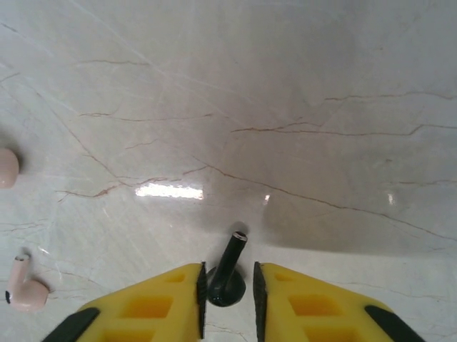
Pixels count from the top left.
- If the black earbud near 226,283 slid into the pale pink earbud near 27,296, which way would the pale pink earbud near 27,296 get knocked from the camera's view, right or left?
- Left
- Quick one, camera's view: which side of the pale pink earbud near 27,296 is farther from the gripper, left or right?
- Left
